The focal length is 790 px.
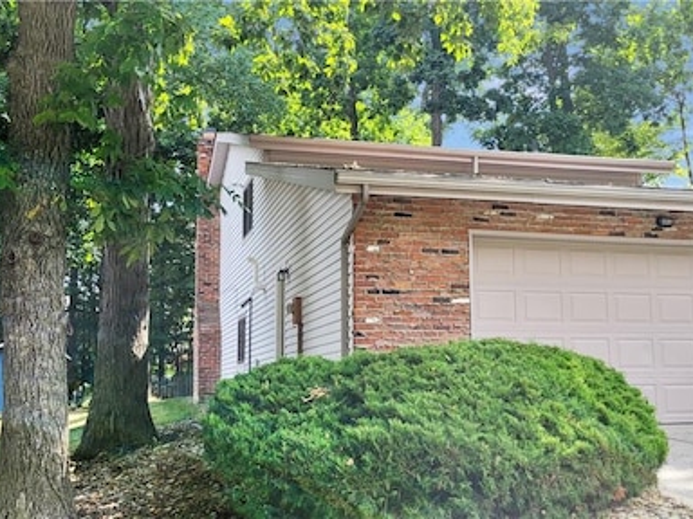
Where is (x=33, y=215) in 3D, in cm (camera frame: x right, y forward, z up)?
(-212, 545, 30)

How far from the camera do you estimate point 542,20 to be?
23.9 meters

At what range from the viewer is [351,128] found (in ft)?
70.7

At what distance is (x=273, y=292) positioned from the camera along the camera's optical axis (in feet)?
38.4

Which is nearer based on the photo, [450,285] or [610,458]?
[610,458]

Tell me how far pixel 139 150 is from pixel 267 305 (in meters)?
4.08

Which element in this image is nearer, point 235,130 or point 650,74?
point 235,130

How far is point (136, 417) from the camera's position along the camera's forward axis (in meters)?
9.79

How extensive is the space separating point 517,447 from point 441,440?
44 centimetres

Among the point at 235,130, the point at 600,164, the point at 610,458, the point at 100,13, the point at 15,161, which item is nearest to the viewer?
the point at 610,458

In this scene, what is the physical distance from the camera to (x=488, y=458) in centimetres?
397

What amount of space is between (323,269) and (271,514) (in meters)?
4.70

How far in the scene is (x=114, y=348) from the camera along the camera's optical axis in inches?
390

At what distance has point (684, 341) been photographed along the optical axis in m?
8.45

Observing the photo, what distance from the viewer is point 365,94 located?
72.9ft

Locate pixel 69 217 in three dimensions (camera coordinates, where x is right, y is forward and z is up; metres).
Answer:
(-2.07, 6.00, 0.32)

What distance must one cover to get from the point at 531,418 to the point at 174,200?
12.7 feet

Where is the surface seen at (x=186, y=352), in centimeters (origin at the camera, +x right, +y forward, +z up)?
(-776, 3871, -453)

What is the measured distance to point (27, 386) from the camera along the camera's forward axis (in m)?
5.27

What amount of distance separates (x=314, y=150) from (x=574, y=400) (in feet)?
27.0

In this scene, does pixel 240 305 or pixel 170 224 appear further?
pixel 240 305

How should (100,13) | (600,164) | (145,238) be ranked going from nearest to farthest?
(145,238) < (100,13) < (600,164)

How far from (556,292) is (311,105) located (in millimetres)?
9692
